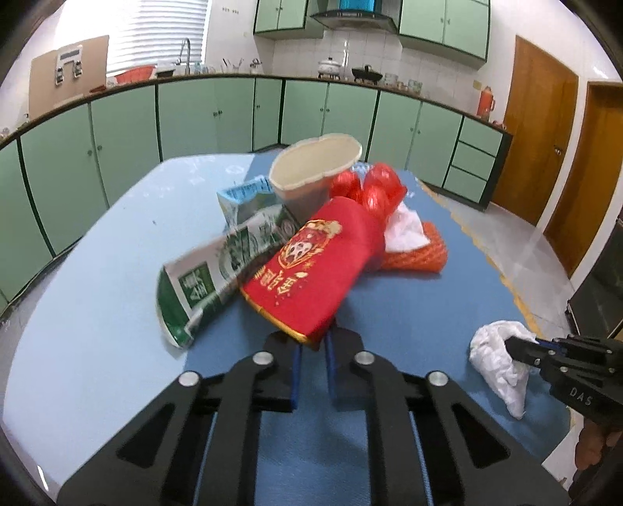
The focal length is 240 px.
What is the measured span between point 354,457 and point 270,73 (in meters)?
3.266

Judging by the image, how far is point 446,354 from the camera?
5.86 inches

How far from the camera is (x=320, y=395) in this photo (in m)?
0.122

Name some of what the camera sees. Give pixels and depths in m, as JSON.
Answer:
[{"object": "beige paper bowl", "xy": [315, 164], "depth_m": 0.174}, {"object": "green milk carton", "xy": [210, 280], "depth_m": 0.153}, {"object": "red paper cup", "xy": [312, 269], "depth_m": 0.107}]

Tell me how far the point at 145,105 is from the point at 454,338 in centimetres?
156.7

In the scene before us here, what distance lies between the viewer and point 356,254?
11.0cm

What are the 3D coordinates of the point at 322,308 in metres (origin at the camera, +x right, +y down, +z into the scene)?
(0.004, 0.022, 0.095)

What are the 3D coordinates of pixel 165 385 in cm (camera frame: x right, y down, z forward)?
(-9.0, 7.9, 10.9)

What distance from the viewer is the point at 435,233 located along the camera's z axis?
0.220 metres

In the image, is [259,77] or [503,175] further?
[503,175]

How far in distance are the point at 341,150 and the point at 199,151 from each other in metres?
1.622

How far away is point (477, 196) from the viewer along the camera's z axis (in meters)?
1.684

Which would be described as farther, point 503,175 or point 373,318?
point 503,175

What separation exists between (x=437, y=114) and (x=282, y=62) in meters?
1.959

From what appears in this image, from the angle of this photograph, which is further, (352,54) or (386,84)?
(352,54)

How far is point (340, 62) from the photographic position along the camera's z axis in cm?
196.5

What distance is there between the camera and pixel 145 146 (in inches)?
40.43

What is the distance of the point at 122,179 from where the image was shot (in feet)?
3.215
